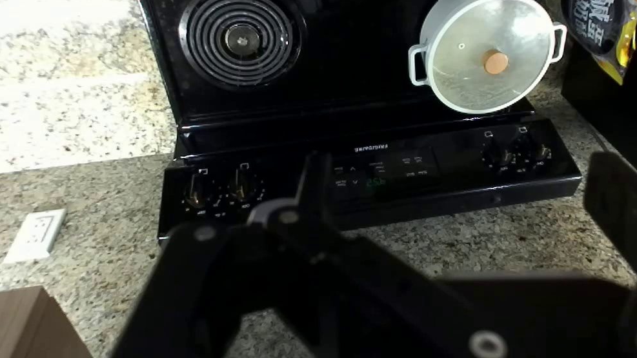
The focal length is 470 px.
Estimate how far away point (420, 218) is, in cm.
89.3
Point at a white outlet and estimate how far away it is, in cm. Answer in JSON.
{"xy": [39, 229], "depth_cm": 85.6}
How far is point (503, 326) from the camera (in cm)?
7.4
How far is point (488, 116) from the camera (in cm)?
101.2
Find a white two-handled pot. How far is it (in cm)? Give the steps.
Position in the image: (492, 39)
Endpoints: (428, 13), (537, 83)
Size in the image = √((537 − 428)² + (83 − 13)²) = 130 px
Physical size ≈ 24.3 cm
Distance = focal length × physical size / size in the image = 470 × 24.3 / 130 = 87.9 cm
